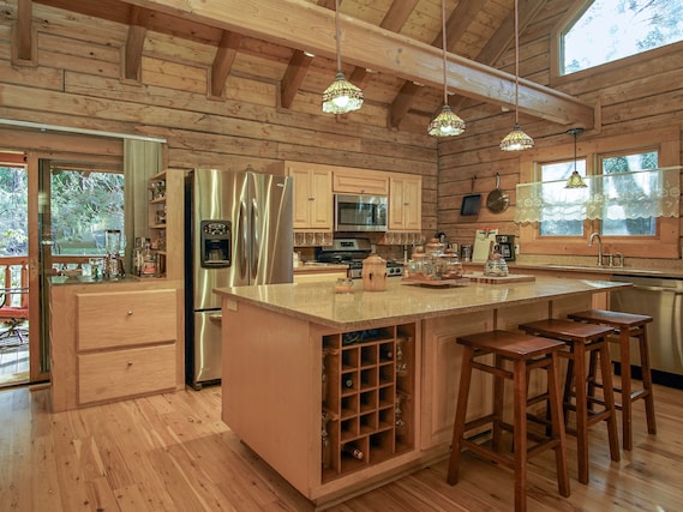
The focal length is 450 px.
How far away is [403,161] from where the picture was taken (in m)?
5.88

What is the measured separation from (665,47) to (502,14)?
1.71 m

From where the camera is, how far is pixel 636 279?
3814 mm

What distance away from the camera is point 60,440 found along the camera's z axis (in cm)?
260

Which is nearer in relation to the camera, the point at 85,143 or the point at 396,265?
the point at 85,143

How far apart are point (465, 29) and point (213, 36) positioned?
2.57m

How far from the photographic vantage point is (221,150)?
4.42 m

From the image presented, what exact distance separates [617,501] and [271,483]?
61.7 inches

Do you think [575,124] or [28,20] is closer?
[28,20]

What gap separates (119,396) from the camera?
10.6 feet

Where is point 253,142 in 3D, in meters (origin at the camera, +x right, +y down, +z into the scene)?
(-0.90, -1.17, 4.63)

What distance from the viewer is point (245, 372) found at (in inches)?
94.8

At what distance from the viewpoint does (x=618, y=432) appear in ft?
9.29

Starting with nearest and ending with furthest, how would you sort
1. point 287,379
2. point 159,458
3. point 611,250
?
point 287,379
point 159,458
point 611,250

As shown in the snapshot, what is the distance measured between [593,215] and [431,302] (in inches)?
132

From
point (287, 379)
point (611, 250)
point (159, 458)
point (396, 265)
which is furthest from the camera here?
point (396, 265)

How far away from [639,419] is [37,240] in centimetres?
467

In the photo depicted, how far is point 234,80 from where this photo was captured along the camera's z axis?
14.7ft

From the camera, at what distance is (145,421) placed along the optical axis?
2902mm

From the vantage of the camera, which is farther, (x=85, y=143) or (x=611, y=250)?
(x=611, y=250)

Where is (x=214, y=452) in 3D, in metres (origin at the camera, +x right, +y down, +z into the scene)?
(-0.70, 1.08, 2.47)

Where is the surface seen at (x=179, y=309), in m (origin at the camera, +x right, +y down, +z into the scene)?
(-1.27, 0.42, 3.50)

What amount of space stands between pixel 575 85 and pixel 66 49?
15.8 feet
